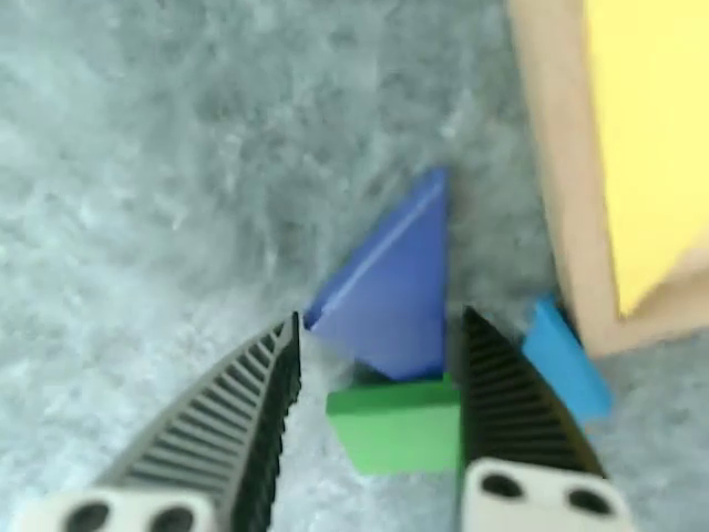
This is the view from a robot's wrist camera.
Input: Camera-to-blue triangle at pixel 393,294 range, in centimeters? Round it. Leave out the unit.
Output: 12
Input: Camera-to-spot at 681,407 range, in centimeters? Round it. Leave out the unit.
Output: 15
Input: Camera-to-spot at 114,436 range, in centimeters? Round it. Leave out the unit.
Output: 15
